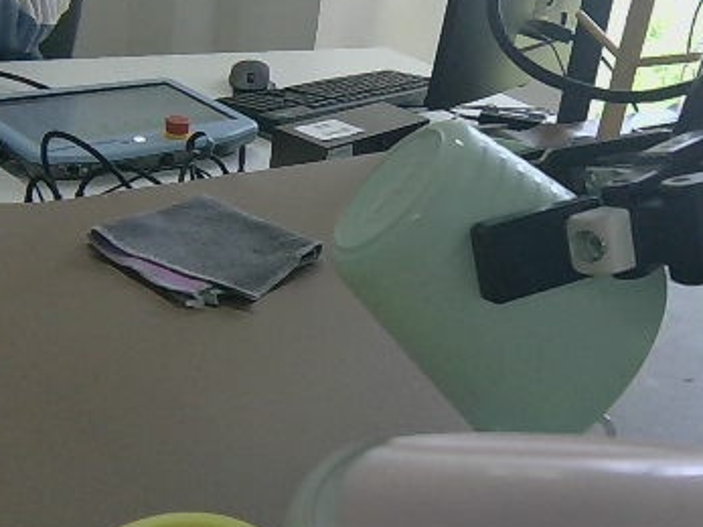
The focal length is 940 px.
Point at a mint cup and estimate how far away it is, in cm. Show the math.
Location: (541, 361)
Endpoints: (370, 178), (619, 395)
Span in the image = sqrt((619 - 370)**2 + (395 - 178)**2) = 330 px
True span ~ 10.7 cm
Depth = focal length * true span / span in the image = 940 * 10.7 / 330 = 30.5 cm
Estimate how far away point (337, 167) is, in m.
0.931
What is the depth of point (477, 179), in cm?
28.4
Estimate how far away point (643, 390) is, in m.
0.639
